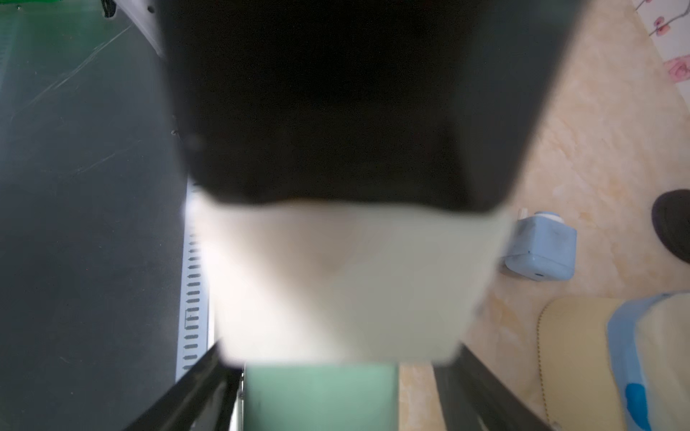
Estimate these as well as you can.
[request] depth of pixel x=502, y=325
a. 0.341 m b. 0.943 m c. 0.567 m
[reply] a
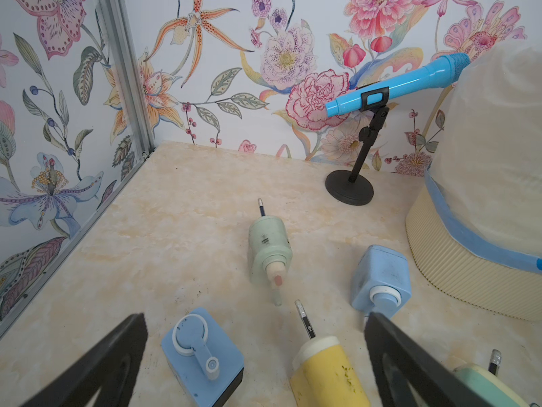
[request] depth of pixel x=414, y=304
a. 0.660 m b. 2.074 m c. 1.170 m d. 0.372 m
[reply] d
